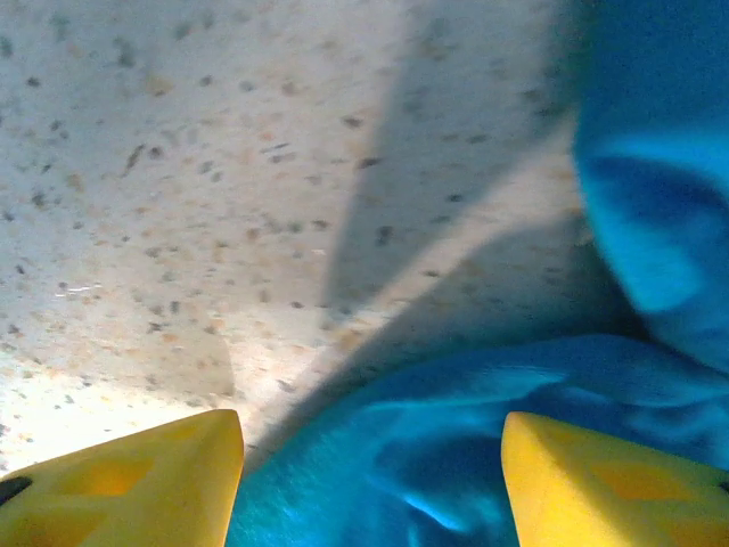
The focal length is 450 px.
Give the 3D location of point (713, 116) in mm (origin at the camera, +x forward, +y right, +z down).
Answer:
(68, 54, -24)

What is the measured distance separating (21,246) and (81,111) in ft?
0.102

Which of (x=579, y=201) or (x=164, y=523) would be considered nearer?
(x=164, y=523)

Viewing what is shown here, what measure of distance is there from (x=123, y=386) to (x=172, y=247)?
1.48 inches

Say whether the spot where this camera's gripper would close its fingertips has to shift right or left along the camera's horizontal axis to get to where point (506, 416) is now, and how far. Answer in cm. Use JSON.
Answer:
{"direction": "right", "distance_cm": 3.0}

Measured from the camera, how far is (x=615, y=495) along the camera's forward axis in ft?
0.204

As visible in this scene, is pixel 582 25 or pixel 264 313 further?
pixel 264 313

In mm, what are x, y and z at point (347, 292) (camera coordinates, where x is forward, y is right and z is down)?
(91, -3, 4)

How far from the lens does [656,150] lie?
7.2cm

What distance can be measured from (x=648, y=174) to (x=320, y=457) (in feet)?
0.286

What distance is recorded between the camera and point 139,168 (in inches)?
3.18

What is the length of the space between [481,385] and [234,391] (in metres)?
0.055

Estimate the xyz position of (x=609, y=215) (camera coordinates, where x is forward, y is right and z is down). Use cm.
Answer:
(7.8, 4.4, -1.0)

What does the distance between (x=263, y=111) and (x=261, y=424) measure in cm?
7.0

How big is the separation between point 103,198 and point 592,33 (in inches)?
3.59

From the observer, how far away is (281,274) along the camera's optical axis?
89mm

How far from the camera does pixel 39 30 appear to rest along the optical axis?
0.072 meters

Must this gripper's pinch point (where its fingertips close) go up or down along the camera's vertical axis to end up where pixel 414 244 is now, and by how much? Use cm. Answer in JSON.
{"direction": "up", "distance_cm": 4.0}

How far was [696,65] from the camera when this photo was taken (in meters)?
0.068

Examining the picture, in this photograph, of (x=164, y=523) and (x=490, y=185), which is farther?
(x=490, y=185)

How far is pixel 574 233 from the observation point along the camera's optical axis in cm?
8.6

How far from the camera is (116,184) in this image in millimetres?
82

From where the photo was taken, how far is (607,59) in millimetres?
72

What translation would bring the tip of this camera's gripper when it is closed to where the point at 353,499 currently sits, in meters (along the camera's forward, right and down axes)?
(0.014, -0.004, 0.021)

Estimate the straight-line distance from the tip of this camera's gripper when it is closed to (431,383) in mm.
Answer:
17
